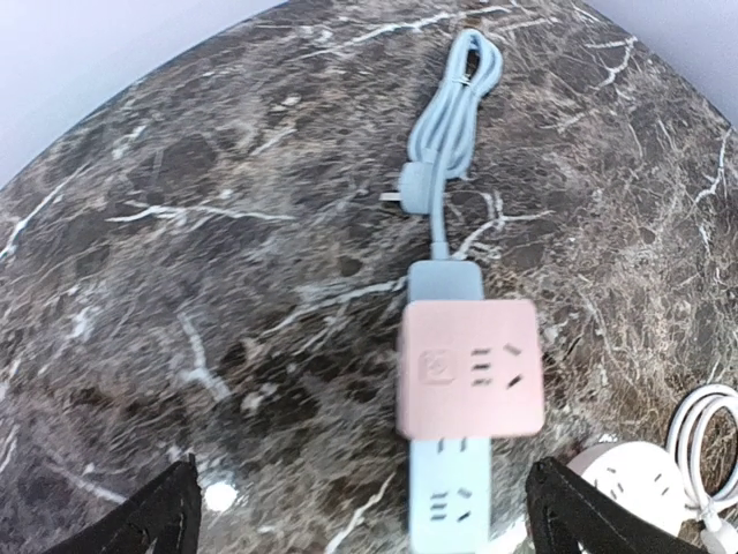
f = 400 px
Which way should the gripper move sideways to back away from the plug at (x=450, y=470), right or left, from the camera's view?
Answer: left
Suppose a check flags an error unless the plug sits right of the gripper from the camera's view. Would the check pass?
Answer: yes
Treating the image as a 2D array with row 0 at the bottom, is the plug in a lower-numbered row than the pink socket block at (x=469, y=354)?
Answer: yes
